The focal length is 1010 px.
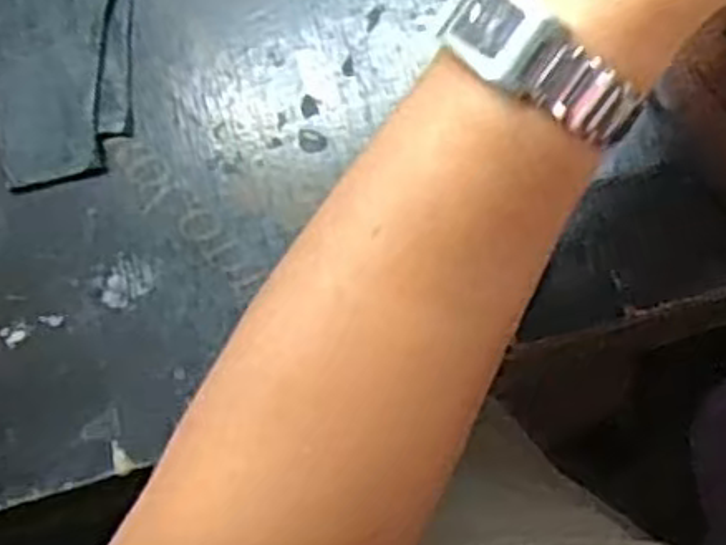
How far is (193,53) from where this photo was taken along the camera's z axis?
0.380 m

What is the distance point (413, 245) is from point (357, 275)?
16 mm

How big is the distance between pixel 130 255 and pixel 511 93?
0.613 feet

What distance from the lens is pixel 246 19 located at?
377 millimetres

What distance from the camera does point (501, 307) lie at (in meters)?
0.262

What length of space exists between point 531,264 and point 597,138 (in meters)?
0.037

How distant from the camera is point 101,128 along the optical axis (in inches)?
15.05

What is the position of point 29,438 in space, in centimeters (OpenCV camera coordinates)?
(-11.5, 5.8, 37.7)

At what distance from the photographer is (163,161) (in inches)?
14.87

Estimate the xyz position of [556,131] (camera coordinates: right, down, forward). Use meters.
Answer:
(0.047, -0.034, 0.240)

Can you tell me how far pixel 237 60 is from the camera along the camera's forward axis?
1.229ft

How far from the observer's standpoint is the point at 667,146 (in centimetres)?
32.7

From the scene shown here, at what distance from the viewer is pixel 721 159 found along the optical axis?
30.6 cm

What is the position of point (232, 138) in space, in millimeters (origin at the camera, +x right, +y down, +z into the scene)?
(-45, -49, 371)

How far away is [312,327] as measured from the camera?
0.816 ft

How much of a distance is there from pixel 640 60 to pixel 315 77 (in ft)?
0.508

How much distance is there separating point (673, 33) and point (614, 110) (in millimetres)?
23
